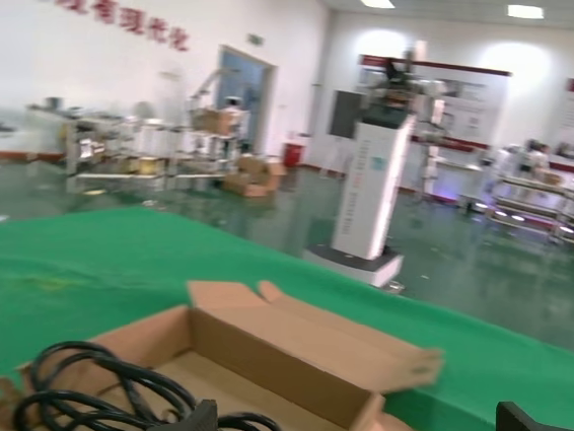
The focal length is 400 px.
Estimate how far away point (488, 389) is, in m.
0.488
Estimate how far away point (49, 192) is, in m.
3.768
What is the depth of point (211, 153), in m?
5.596
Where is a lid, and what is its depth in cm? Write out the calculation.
Location: (348, 349)
Edge pixels: (188, 284), (430, 381)
Size in pixels = √((430 − 188)² + (381 − 284)²) = 261 px
Actual size ≈ 31.1 cm
Depth = focal length × actual size / size in pixels = 400 × 31.1 / 261 = 47.7 cm
